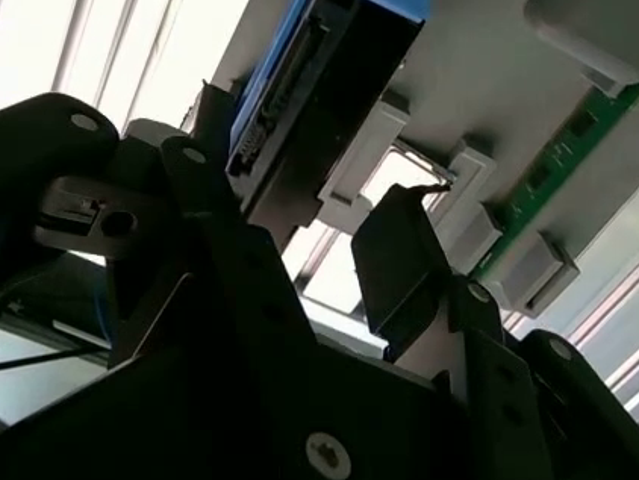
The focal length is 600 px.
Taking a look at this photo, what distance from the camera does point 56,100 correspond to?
10.2 centimetres

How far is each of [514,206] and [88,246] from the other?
236mm

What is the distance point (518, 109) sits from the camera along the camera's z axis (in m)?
0.28

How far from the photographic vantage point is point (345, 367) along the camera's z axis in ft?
0.28

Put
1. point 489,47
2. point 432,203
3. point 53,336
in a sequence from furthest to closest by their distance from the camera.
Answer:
point 53,336, point 432,203, point 489,47

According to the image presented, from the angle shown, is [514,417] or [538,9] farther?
[538,9]

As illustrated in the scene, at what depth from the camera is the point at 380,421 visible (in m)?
0.08

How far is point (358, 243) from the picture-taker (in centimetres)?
15.8

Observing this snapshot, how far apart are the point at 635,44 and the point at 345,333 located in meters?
0.26

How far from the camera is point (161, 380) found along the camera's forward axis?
0.07 metres

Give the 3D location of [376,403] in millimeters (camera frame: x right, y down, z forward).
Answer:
(7, 22, 83)

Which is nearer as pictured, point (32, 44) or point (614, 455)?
point (614, 455)

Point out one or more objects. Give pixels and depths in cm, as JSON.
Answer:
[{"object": "disk", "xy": [306, 76], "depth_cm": 12.6}]

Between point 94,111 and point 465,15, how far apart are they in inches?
7.86

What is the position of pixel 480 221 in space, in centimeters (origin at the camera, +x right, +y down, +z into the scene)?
(7.8, -0.9, 30.3)

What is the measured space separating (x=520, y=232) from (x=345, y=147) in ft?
0.57

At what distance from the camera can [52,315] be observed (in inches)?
50.39

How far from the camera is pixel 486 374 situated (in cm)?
9.1
